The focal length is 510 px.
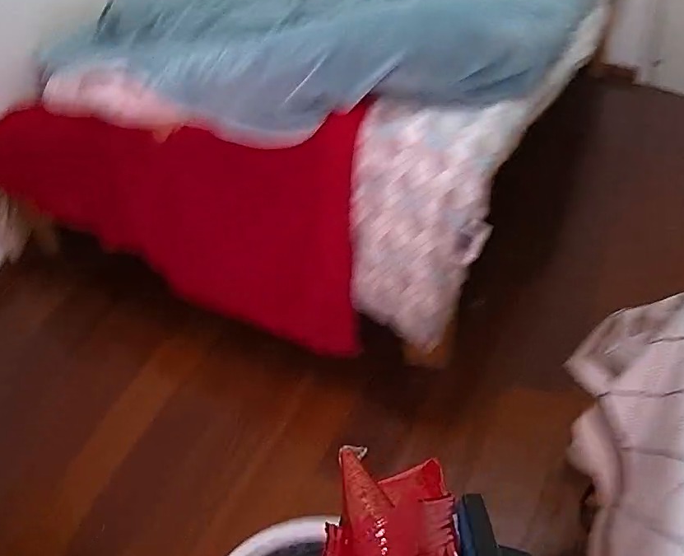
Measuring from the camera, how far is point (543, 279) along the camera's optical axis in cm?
106.8

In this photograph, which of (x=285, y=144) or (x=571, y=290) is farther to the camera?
(x=571, y=290)

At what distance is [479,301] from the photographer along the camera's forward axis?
1043mm

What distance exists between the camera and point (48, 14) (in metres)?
1.317

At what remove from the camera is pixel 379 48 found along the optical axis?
23.76 inches

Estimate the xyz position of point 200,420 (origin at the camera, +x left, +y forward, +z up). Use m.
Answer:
(0.277, 0.917, -0.262)

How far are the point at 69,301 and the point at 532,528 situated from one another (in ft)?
4.242

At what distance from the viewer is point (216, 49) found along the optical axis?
28.96 inches

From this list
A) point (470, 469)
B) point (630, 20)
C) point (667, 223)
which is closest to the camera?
point (470, 469)

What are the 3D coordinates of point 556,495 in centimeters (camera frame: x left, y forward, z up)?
(-33.7, 69.0, -33.6)

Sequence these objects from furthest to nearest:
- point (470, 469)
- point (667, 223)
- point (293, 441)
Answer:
point (667, 223), point (293, 441), point (470, 469)

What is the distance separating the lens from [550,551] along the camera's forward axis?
0.622 metres

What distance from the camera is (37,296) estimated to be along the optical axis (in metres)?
1.360

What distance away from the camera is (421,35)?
60.6 cm

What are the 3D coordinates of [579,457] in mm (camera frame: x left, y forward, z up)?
(-360, 669, -265)

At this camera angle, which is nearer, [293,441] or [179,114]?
[179,114]

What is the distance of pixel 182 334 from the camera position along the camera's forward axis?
1.109 meters

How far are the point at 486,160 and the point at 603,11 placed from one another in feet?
4.721

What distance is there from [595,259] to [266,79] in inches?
34.04

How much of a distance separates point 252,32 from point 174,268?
52.9 cm

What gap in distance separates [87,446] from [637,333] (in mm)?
1000

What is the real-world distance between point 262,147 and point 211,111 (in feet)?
0.325

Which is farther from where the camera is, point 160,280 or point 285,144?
point 160,280
